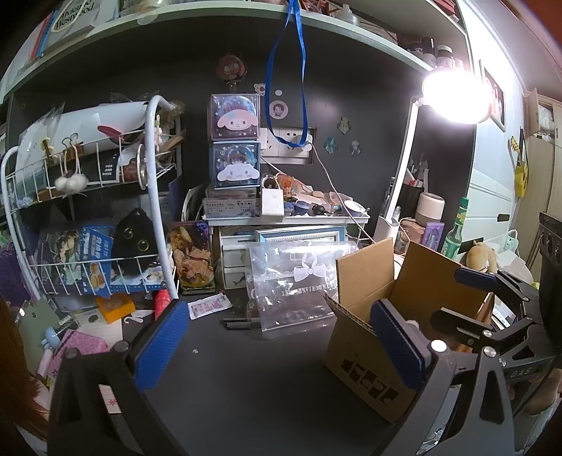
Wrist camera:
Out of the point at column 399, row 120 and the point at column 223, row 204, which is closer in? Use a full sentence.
Of the point at column 223, row 204 and the point at column 399, row 120, the one nearer the lens is the point at column 223, row 204.

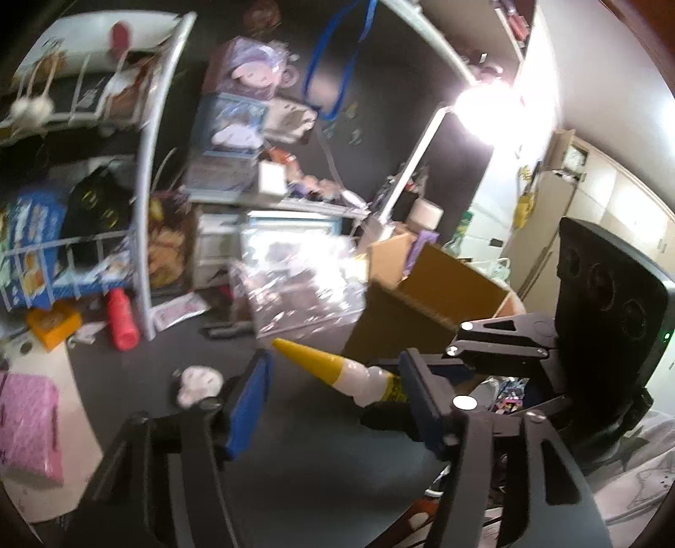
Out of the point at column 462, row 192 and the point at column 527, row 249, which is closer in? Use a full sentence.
Of the point at column 527, row 249 and the point at column 462, row 192, the one nearer the lens is the point at column 462, row 192.

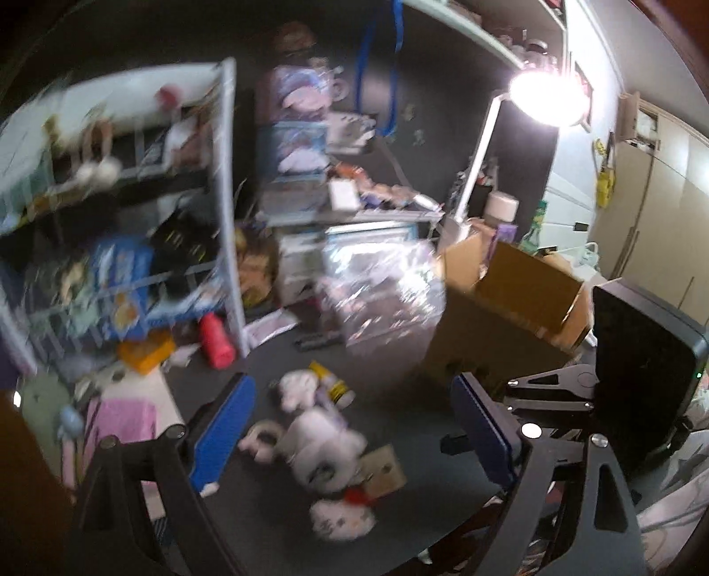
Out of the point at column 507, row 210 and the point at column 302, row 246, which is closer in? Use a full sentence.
Of the point at column 302, row 246 and the point at column 507, row 210, the one nearer the lens is the point at column 302, row 246.

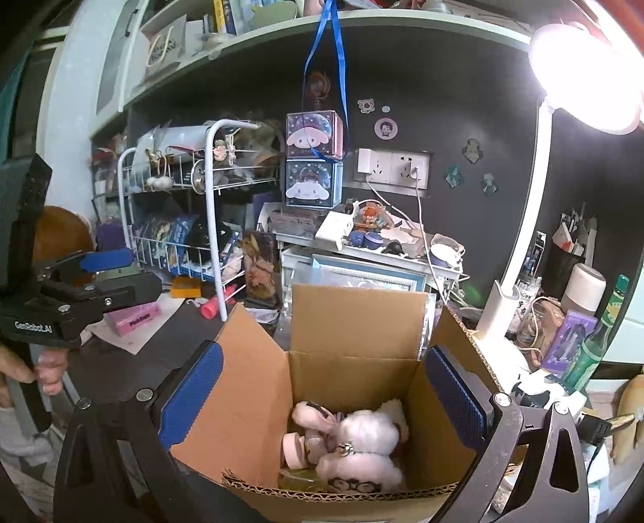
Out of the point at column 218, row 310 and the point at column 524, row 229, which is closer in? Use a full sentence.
Of the point at column 524, row 229 and the point at column 218, row 310, the one nearer the lens is the point at column 524, row 229.

